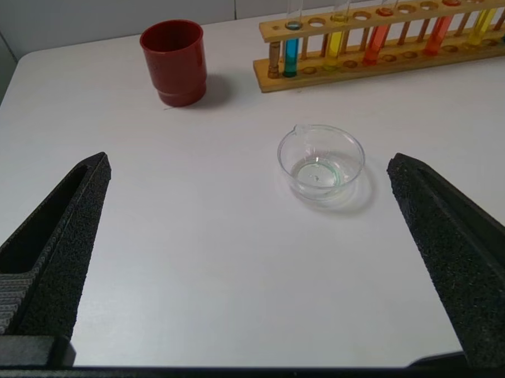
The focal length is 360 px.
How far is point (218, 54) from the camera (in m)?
0.57
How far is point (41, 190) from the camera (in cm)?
42.9
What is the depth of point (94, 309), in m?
0.33
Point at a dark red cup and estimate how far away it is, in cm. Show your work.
Location: (175, 61)
Edge pixels: (166, 20), (192, 103)
Apparent size = √((192 − 166)² + (103 − 20)²) = 87 px
Real size ≈ 11.6 cm
Depth = focal length × real size ÷ apparent size = 360 × 11.6 ÷ 87 = 48.0 cm
